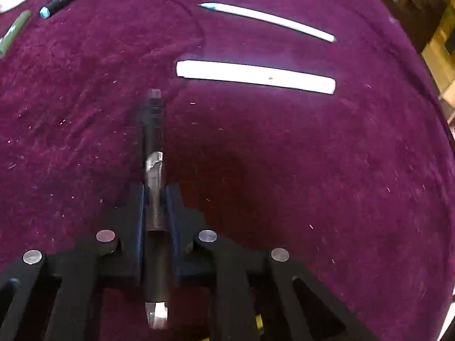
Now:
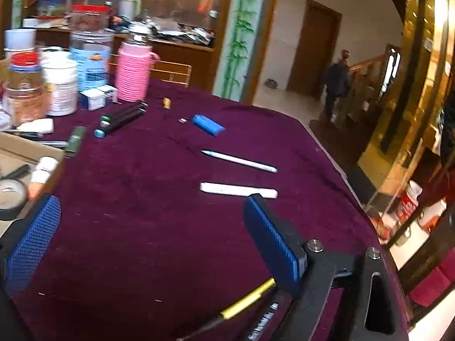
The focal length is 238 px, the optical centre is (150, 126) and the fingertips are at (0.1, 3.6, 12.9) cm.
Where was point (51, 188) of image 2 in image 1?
out of view
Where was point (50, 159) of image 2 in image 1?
out of view
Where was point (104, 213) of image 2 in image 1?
[6, 139]
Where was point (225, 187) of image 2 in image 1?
[230, 69]
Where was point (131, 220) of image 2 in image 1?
[38, 146]
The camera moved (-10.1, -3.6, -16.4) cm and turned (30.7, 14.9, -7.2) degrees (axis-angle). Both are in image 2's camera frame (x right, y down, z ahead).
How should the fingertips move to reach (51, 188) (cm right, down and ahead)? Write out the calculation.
Match in image 1: out of view, so can't triangulate
Depth ≈ 27.4 cm
Right of the camera ≈ -12.5 cm
Down from the camera ≈ 7.7 cm
Offset = (right, down, depth) - fingertips = (-12.5, 7.7, 27.4) - (0.1, 3.6, 12.9) = (-12.6, 4.1, 14.5) cm
Would closing now pinch that exact spot? no
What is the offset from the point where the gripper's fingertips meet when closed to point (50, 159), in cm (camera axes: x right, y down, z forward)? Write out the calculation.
Match in image 1: out of view, so can't triangulate
Depth ≈ 29.8 cm
Right of the camera ≈ -13.5 cm
Down from the camera ≈ 4.3 cm
Offset = (right, down, depth) - fingertips = (-13.5, 4.3, 29.8) - (0.1, 3.6, 12.9) = (-13.6, 0.7, 16.9) cm
Would closing now pinch that exact spot? no
